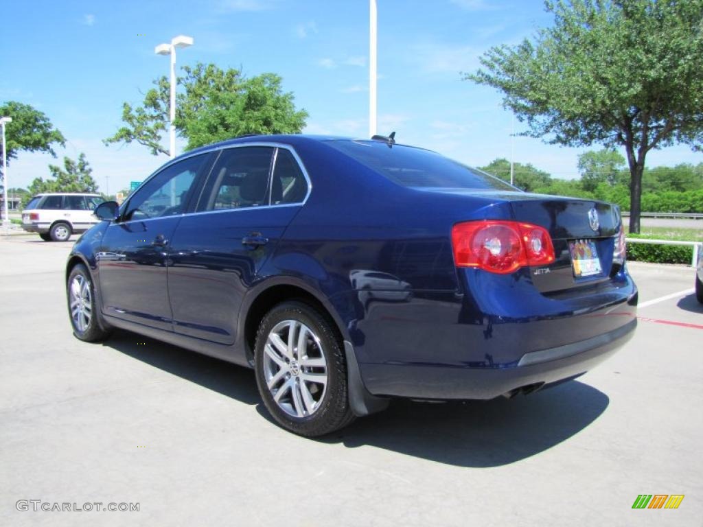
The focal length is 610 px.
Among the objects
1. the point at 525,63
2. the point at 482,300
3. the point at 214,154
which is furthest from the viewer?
the point at 525,63

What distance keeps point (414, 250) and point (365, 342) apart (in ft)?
1.67

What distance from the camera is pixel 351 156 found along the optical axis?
3.45 metres

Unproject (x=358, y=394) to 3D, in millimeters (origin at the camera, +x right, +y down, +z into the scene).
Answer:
(32, 648, 3008)

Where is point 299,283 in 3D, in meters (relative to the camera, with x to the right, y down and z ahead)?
(-0.27, 0.11, 3.19)

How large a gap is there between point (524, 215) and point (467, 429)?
4.58ft

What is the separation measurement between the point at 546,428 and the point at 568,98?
1386 centimetres

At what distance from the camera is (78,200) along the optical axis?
930 inches

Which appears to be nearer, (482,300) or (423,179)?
(482,300)

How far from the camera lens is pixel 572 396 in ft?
13.5

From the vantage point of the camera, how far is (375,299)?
288 cm

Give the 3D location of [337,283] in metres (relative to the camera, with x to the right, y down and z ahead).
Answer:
(-0.07, 0.10, 3.02)

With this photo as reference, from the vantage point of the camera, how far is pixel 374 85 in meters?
13.1

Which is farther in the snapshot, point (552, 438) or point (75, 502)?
point (552, 438)

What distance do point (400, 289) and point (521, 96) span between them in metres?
16.9

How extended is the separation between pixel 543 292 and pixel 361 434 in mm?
1331

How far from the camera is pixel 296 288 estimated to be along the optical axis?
333 cm

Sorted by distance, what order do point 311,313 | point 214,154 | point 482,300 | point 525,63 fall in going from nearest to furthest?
point 482,300, point 311,313, point 214,154, point 525,63

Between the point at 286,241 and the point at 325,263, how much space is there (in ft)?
1.17

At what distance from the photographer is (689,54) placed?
1380 centimetres

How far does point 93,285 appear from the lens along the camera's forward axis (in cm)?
534

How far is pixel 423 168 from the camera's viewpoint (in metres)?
3.71

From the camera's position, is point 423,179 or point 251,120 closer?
point 423,179
